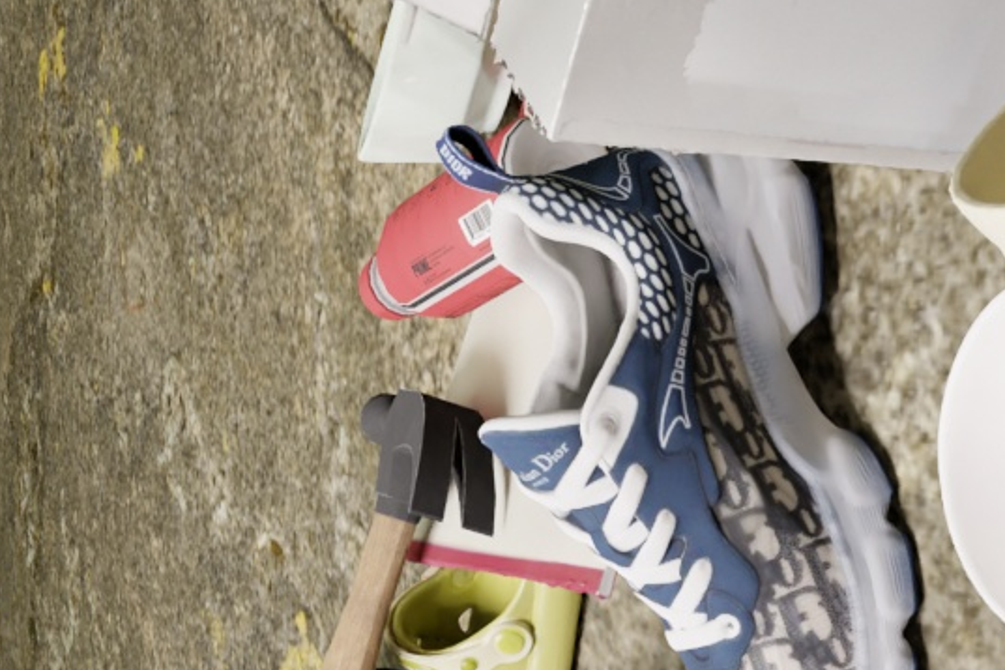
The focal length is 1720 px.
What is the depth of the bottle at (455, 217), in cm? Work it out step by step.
Edge pixels: (529, 118), (401, 320)
Physical span ≈ 11.3 cm
Apparent span = √((529 − 401)² + (320 − 118)²) = 239 px
Depth = focal length × physical span / apparent span = 1720 × 11.3 / 239 = 81.3 cm
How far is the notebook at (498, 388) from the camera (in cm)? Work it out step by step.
Edge pixels: (522, 284), (522, 578)
Physical span ≈ 13.2 cm
Apparent span = 578 − 284 = 294 px
Depth = focal length × physical span / apparent span = 1720 × 13.2 / 294 = 77.2 cm
